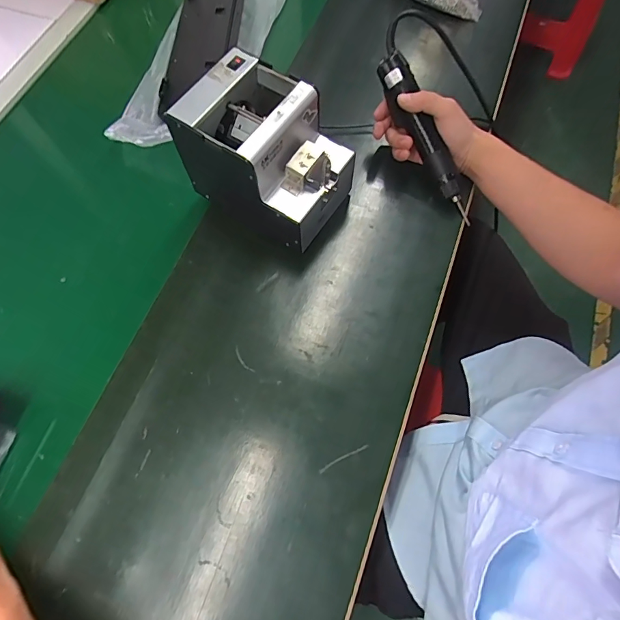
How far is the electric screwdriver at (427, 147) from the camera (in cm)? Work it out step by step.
Edge pixels: (387, 55), (466, 224)
True size across the view: about 24.7 cm
Apparent size = sqrt((466 - 387)^2 + (224 - 55)^2) = 187 px
Focal length: about 410 px
Depth = focal length * true size / apparent size = 410 * 24.7 / 187 = 54.2 cm
